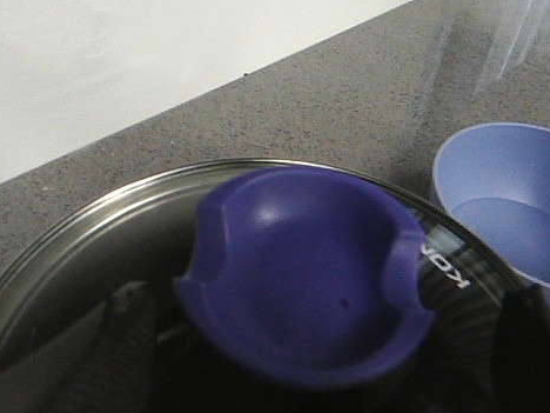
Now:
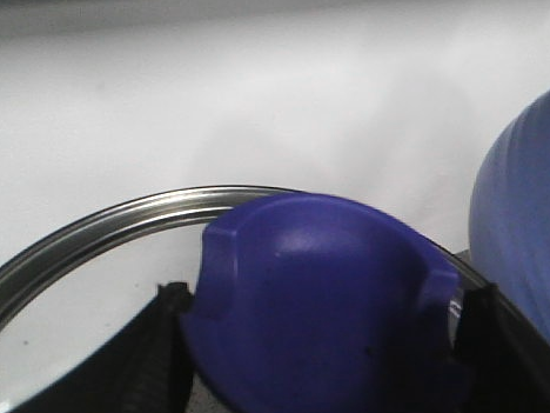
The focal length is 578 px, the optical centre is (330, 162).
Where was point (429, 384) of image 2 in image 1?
on the gripper
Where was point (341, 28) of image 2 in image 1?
out of view
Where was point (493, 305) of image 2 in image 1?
on the gripper
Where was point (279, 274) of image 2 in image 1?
moved
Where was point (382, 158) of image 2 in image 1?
out of view
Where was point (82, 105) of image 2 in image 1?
out of view
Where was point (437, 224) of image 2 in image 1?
[112, 80]
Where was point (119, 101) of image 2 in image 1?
out of view
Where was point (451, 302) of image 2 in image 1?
on the gripper
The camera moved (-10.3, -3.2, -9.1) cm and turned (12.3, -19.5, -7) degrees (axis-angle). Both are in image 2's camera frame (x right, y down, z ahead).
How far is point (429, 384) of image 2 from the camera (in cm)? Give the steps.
Match in image 1: it moves with the camera, so can't triangulate
Depth by eye ≈ 10.7 cm
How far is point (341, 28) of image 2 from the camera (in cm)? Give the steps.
Match in image 1: out of view, so can't triangulate
Depth by eye ≈ 38.1 cm
